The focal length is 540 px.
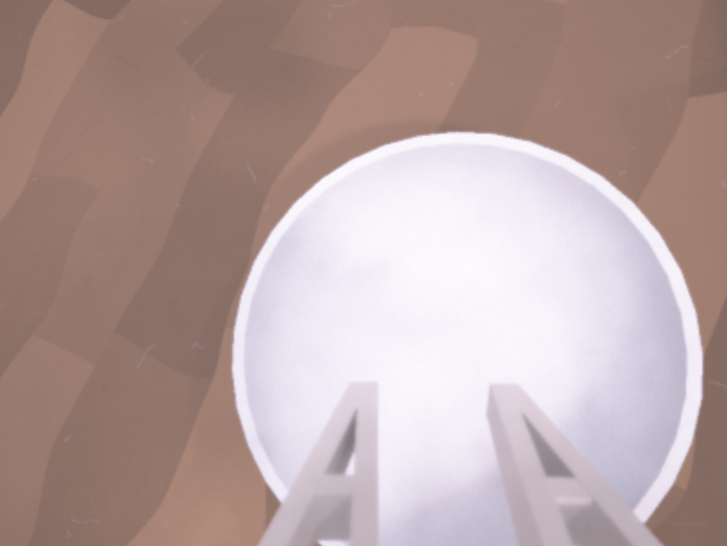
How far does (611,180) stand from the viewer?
165 millimetres

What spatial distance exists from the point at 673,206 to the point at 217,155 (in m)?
0.150

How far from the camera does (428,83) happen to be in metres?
0.185

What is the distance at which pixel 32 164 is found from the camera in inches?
8.22

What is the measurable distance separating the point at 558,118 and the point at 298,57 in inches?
3.71

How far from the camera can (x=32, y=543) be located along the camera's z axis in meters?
0.172

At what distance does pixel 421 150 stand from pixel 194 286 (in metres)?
0.090

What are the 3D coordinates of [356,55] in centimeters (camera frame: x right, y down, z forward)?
(-0.3, -7.7, 19.3)

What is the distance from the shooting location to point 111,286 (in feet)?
0.621

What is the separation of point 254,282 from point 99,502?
0.093 meters

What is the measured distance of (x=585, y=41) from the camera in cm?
17.8

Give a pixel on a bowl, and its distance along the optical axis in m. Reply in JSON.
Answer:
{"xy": [453, 316], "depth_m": 0.160}

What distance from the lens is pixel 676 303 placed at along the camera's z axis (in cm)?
12.4

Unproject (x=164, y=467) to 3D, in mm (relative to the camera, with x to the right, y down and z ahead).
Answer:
(-63, 61, 170)

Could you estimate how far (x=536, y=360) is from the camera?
0.153 metres
